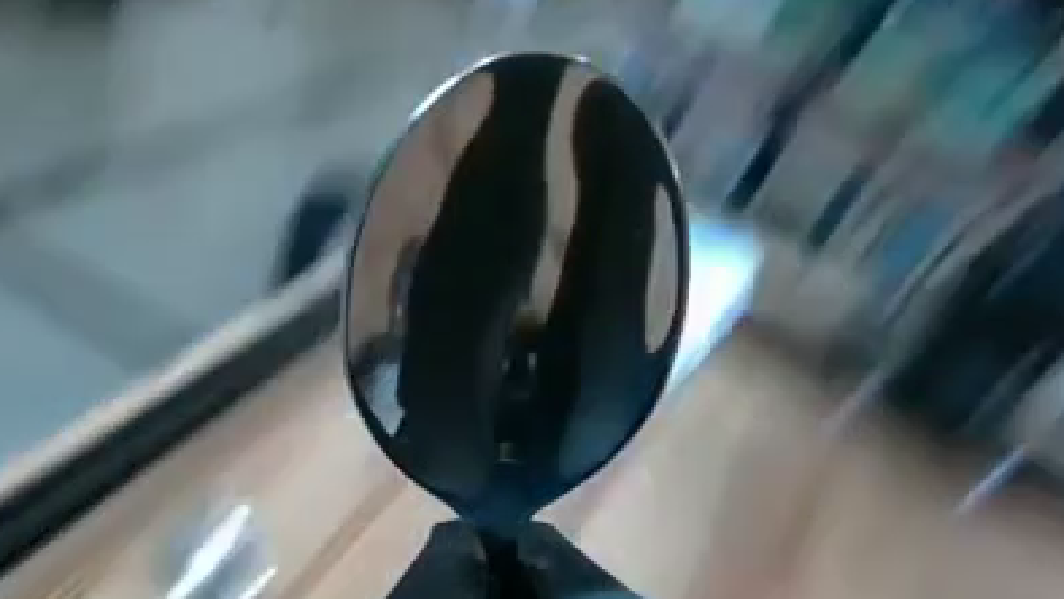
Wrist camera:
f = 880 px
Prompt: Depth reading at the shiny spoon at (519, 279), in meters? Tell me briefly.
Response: 0.094 m or so.

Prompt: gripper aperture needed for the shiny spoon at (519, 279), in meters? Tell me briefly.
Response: Roughly 0.044 m.

